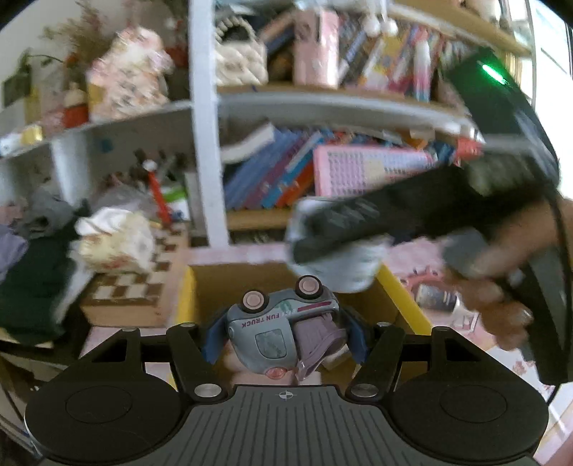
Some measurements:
The straight-line distance between the toy truck located at (282,329) and the cardboard box located at (229,286) is 0.223 m.
The straight-line distance between the surface at (140,119) and the surface at (106,233) is 0.475 m.
The straight-line distance between the surface at (119,191) and the surface at (118,265) is 0.232 m.
The straight-line distance between the surface at (138,358) and the surface at (118,66) is 0.526 m.
The z-distance from the camera to the surface at (106,233) is 0.372 m.
In the depth comparison of the surface at (138,358) and the cardboard box located at (229,286), the closer one is the surface at (138,358).
